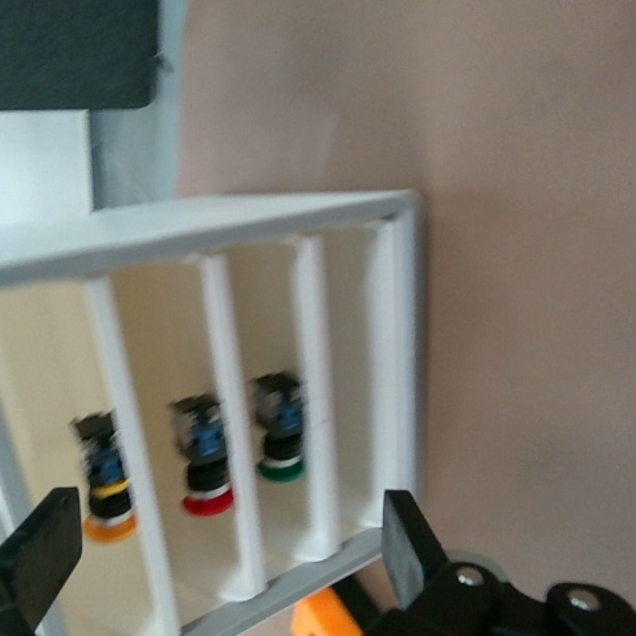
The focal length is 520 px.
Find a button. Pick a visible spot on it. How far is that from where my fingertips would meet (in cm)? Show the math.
Where the fingertips would meet: pixel (231, 517), depth ≈ 16.4 cm
Button: pixel (110, 509), depth ≈ 33.3 cm
Forward = object depth - fingertip depth = 33.3 - 16.4 = 16.9 cm
Right of the fingertips ≈ -8.9 cm
Down from the fingertips ≈ 5.9 cm
Total distance = √(forward² + right² + down²) = √(16.9² + (-8.9)² + 5.9²) = 20.0 cm
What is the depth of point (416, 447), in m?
0.41
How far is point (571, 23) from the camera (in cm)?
25.3
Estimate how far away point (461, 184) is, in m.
0.33
